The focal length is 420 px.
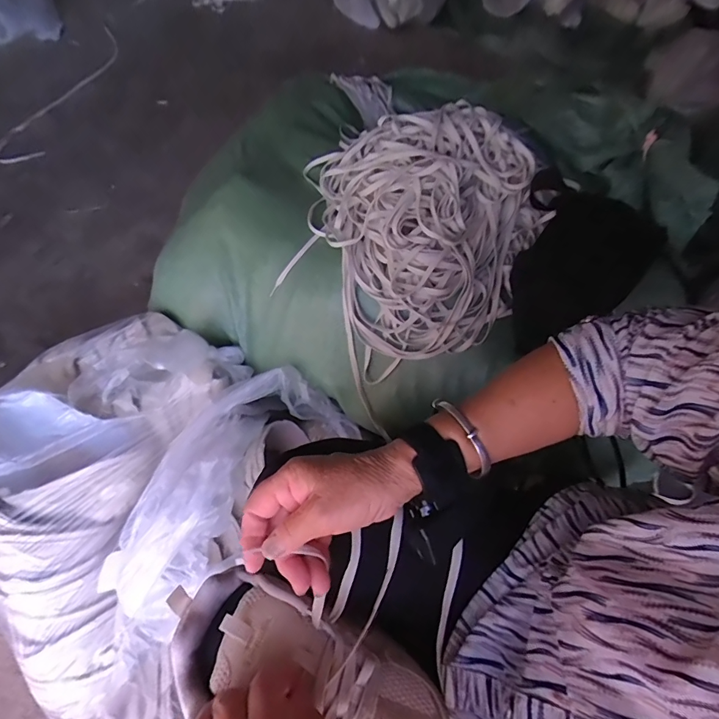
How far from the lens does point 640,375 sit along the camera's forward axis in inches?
10.97

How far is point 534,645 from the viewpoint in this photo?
27.6 cm

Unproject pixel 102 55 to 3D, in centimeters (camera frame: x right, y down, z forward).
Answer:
(-99.6, -118.1, 163.4)

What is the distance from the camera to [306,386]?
646 mm

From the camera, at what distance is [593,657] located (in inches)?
8.80

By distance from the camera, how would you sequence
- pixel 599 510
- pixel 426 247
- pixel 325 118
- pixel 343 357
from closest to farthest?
1. pixel 599 510
2. pixel 426 247
3. pixel 343 357
4. pixel 325 118

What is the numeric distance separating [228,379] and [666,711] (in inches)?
23.63

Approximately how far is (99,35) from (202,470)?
2039mm

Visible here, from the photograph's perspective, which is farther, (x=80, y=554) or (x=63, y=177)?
(x=63, y=177)

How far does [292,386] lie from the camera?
0.644 m

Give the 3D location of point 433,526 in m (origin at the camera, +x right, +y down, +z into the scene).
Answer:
(0.055, 0.125, 0.315)

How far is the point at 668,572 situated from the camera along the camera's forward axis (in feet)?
0.731

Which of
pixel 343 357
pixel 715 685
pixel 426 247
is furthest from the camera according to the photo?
pixel 343 357

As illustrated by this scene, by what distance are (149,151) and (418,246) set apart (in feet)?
3.636

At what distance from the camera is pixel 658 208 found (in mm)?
805

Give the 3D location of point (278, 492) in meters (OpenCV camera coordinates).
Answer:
(-0.058, 0.096, 0.303)

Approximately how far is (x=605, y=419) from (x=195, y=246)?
620 mm

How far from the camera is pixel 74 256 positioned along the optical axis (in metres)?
1.065

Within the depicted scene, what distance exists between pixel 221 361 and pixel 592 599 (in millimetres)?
590

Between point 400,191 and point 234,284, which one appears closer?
point 400,191

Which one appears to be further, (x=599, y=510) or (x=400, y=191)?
(x=400, y=191)

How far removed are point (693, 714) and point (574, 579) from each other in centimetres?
8.2

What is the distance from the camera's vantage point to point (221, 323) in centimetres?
70.3
